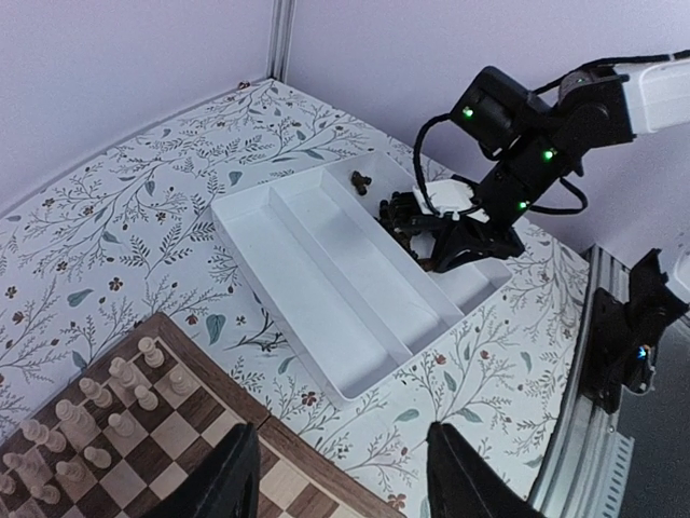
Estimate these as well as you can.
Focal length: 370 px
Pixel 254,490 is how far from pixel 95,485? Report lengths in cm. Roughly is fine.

23 centimetres.

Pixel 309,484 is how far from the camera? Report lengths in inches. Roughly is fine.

10 inches.

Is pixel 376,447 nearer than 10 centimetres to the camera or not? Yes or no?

No.

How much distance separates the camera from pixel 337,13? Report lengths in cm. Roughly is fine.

58 centimetres.

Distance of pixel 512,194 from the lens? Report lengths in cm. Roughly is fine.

34 centimetres.

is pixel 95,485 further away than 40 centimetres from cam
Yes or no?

No.

